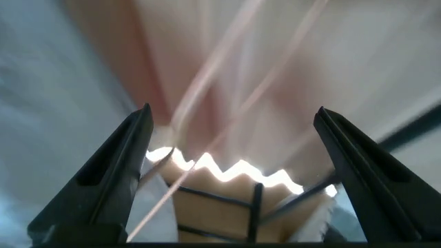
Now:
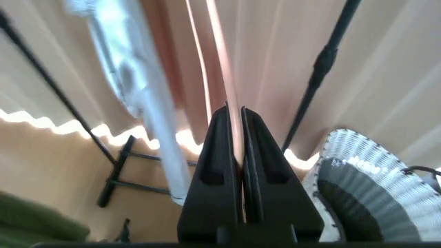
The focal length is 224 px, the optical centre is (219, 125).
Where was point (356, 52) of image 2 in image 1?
[385, 100]
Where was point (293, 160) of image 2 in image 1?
[289, 185]
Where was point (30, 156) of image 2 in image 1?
out of view
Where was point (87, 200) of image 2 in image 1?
hidden
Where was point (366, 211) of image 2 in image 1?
out of view
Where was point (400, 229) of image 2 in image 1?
out of view
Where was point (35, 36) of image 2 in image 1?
out of view
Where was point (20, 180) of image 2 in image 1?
out of view
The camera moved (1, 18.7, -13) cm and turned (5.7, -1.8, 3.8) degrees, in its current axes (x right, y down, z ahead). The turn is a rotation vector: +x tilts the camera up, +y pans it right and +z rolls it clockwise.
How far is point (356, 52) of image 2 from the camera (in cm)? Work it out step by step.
In image 1: (385, 100)
Lens distortion: small
Without the rotation = (385, 100) rotated by (-5.7, 1.8, -3.8) degrees = (393, 111)
Disparity in y = 111 − 52 = 59 px
Pixels from centre = 111 − 125 = -14 px
Depth = (focal length × move down − pixels from centre × move ahead) / disparity = (224 × 18.7 − (-14) × (-13)) / 59 = (4188.8 − 182) / 59 = 4006.8 / 59 = 67.9 cm
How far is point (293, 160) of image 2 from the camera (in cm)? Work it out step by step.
In image 1: (289, 185)
Lens distortion: small
Without the rotation = (289, 185) rotated by (-5.7, 1.8, -3.8) degrees = (304, 205)
Disparity in y = 205 − 160 = 45 px
Pixels from centre = 205 − 125 = 80 px
Depth = (focal length × move down − pixels from centre × move ahead) / disparity = (224 × 18.7 − 80 × (-13)) / 45 = (4188.8 − (-1040)) / 45 = 5228.8 / 45 = 116.2 cm
